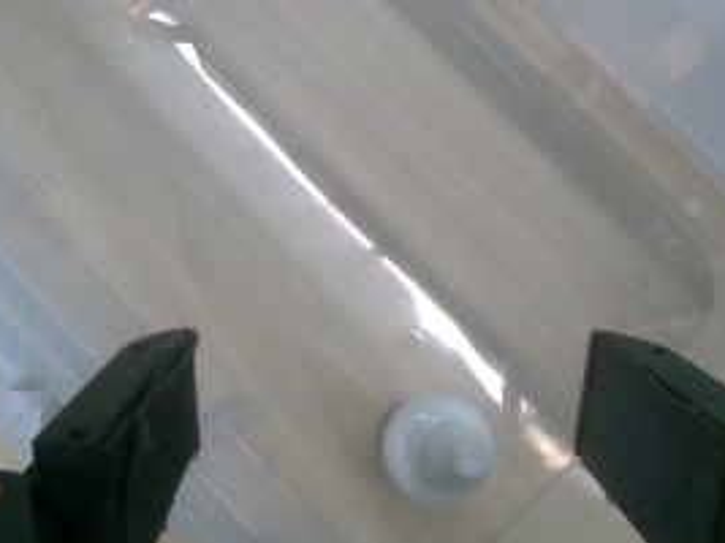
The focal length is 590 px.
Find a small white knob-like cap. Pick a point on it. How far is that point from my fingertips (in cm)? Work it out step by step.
Where the fingertips would meet: pixel (379, 371), depth ≈ 11.2 cm
Small white knob-like cap: pixel (435, 430), depth ≈ 21.7 cm
Forward = object depth - fingertip depth = 21.7 - 11.2 = 10.5 cm
Right of the fingertips ≈ 2.9 cm
Down from the fingertips ≈ 3.0 cm
Straight-line distance = √(forward² + right² + down²) = √(10.5² + 2.9² + 3.0²) = 11.3 cm
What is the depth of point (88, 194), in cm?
22.2
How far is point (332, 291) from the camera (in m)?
0.220
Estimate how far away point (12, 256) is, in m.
0.220
